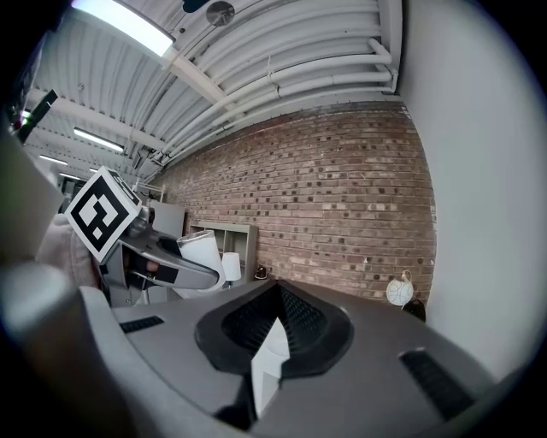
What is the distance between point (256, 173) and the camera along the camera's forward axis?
119.0cm

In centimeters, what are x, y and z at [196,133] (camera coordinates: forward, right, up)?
(140.3, -110.2, 114.9)

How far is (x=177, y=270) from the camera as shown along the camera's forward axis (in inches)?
4.45

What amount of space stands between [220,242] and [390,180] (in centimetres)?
154.1

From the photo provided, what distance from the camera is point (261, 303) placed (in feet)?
0.269

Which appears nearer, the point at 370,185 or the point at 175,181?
the point at 370,185

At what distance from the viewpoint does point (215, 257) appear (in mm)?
163

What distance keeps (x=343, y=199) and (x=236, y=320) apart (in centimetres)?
93.2

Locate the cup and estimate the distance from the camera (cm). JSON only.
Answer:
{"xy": [198, 252], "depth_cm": 14.5}

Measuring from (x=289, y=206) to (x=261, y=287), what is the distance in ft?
3.053

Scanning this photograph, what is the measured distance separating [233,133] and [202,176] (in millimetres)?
735

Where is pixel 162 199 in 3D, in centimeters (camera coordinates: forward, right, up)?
(223.5, -246.2, 40.4)

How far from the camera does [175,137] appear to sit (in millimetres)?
1433

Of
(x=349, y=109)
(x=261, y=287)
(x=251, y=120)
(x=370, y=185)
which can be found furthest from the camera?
(x=251, y=120)

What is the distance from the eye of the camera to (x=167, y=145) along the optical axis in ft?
5.173

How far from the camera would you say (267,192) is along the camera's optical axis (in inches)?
43.72

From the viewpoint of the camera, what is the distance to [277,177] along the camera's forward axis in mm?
1087

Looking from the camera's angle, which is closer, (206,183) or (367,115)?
(367,115)
